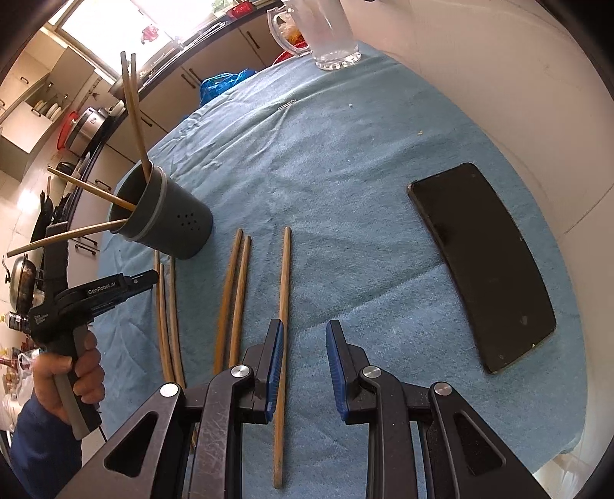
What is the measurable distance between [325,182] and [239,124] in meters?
0.199

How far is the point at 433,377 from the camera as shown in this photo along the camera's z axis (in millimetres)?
133

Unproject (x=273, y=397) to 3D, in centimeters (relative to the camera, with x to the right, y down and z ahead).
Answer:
(-1.1, 4.9, 7.7)

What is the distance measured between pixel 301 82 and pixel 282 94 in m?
0.039

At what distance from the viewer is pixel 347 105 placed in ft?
0.783

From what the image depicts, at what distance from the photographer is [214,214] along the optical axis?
0.263 m

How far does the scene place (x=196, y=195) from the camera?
28.9cm

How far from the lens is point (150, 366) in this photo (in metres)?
0.237

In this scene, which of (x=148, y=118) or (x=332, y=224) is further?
(x=148, y=118)

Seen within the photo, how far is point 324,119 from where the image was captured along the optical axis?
24.4 centimetres

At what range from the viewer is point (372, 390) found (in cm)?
7.2

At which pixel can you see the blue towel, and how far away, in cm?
[345,172], 21.0 cm

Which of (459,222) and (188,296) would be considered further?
(188,296)

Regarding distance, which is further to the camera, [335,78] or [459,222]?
[335,78]

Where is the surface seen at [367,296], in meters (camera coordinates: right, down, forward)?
(0.048, 0.024, 0.171)

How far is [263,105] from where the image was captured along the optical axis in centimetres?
30.6

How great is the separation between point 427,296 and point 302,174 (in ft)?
0.541

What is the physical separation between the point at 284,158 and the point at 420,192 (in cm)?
15.3

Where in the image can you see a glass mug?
(326, 30)

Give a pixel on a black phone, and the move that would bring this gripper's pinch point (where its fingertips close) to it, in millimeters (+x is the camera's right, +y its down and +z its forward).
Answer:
(483, 264), offset (130, -37, 5)
